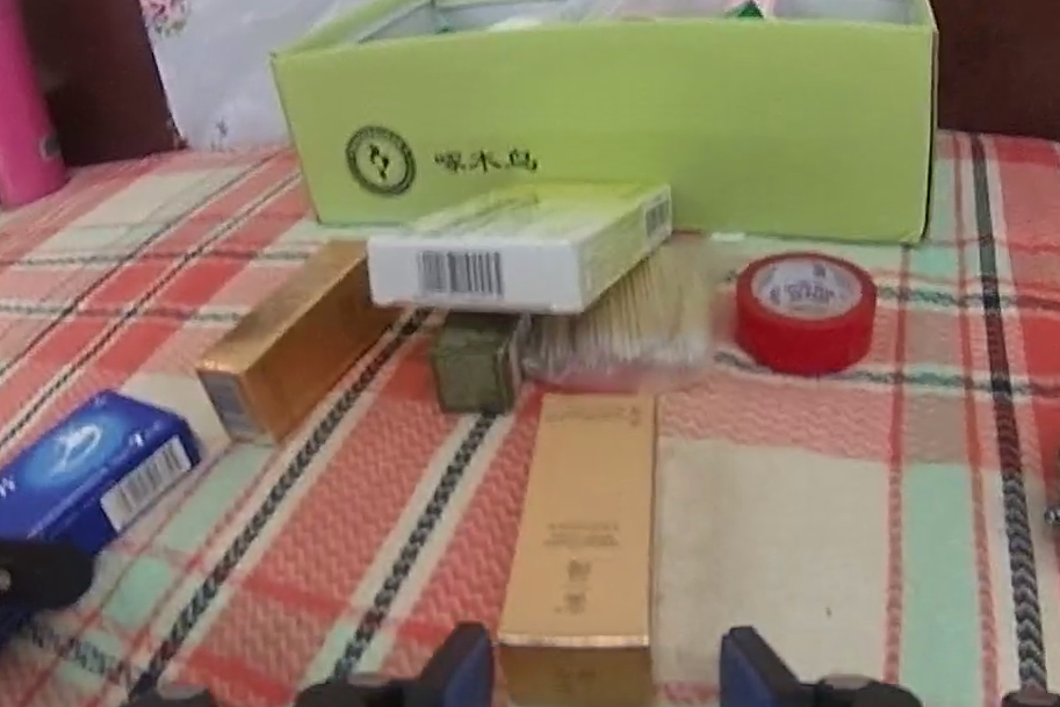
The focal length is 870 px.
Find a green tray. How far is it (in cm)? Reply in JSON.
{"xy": [797, 123], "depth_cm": 29.7}
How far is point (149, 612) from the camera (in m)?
0.21
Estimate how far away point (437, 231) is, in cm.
25.0
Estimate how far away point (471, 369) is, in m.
0.25
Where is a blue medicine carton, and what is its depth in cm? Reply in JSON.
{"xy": [93, 474], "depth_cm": 22.7}
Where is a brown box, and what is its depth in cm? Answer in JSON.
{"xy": [577, 605], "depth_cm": 17.1}
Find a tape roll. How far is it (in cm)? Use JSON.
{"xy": [803, 307], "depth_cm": 26.6}
